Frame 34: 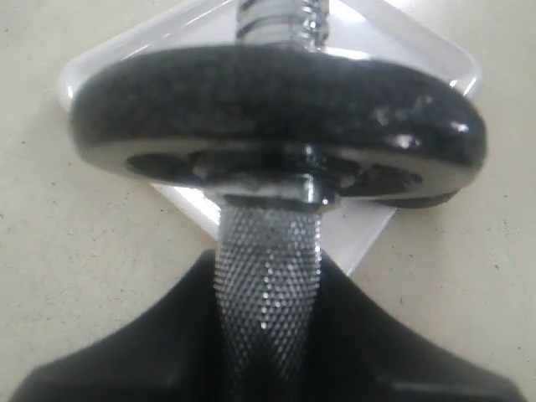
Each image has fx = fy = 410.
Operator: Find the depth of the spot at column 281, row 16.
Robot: 9.1cm
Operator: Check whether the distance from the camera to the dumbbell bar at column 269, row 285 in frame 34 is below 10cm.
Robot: yes
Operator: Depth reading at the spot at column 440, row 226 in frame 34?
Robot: 25.5cm
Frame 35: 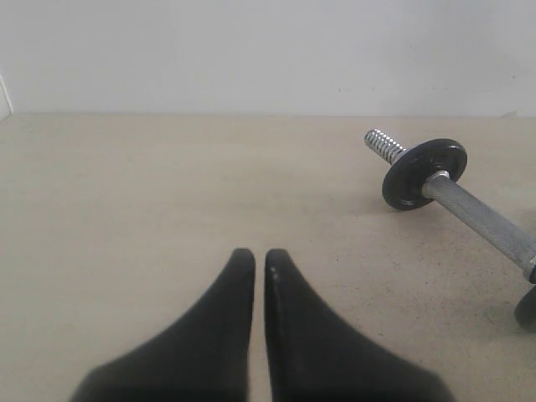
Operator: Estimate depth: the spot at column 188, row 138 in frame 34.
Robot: 6.1cm
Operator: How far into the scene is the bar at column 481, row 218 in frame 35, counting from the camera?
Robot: 35.7cm
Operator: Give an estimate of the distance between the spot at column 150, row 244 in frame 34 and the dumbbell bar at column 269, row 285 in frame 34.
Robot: 14.4cm
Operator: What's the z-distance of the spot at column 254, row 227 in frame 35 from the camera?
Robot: 43.4cm
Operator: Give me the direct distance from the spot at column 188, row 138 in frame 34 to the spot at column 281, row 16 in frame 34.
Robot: 4.5cm
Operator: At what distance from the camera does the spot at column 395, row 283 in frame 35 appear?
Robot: 36.8cm
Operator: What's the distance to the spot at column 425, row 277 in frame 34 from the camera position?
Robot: 23.4cm
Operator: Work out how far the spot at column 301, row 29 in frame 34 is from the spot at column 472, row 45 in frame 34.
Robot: 33.3cm
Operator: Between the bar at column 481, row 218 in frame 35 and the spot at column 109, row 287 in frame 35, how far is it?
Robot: 32.9cm
